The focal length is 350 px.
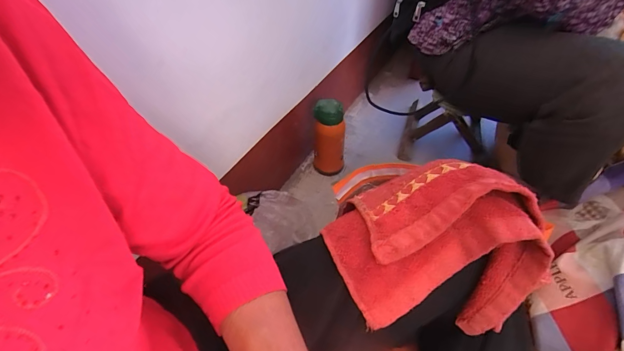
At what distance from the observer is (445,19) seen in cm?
66.8

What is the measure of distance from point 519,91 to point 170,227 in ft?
1.74

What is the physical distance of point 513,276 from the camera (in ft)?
0.98

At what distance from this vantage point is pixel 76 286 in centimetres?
19.3

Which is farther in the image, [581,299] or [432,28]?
[432,28]

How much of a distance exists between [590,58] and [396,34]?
45.2 cm

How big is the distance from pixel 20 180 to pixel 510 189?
1.056ft

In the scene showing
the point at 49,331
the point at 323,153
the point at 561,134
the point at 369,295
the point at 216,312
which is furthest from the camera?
the point at 323,153

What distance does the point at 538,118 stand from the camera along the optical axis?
1.701 feet

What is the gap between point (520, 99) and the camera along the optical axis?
0.54m

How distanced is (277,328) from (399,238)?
12.4cm

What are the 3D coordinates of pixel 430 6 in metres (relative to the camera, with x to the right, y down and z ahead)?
(0.235, -0.337, 0.693)

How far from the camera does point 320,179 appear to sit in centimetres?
93.0

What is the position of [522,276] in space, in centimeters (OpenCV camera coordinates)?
(17.8, 8.5, 29.4)

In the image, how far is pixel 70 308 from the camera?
188mm

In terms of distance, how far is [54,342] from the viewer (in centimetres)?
17.9

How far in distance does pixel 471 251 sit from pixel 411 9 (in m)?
0.61

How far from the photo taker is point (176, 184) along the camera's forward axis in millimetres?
267

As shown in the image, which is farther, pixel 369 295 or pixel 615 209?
pixel 615 209

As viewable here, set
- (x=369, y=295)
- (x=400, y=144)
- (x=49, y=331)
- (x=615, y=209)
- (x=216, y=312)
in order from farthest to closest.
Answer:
(x=400, y=144) → (x=615, y=209) → (x=369, y=295) → (x=216, y=312) → (x=49, y=331)

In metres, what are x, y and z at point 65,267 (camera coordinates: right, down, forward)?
(-0.134, 0.050, 0.189)

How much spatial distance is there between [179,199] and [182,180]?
0.052 ft

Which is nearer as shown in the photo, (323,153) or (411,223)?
(411,223)
